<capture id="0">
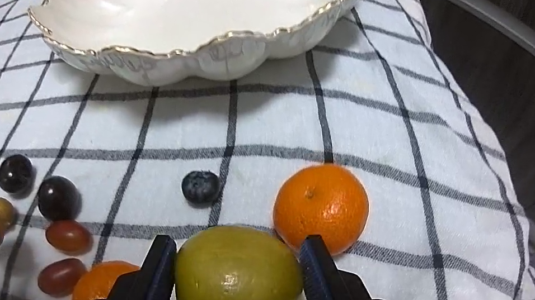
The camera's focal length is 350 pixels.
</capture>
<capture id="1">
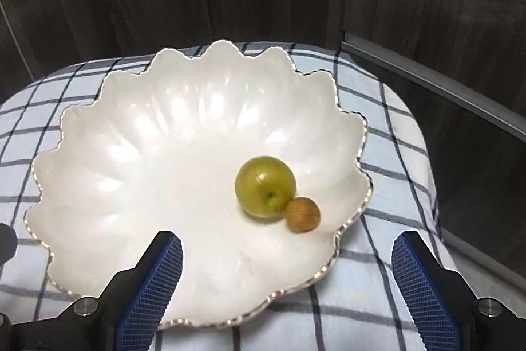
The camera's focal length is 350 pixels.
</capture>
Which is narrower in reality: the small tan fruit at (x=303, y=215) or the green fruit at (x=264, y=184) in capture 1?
the small tan fruit
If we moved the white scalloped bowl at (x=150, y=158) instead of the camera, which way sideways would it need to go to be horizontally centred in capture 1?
right
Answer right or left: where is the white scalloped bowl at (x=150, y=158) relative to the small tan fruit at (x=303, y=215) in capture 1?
left
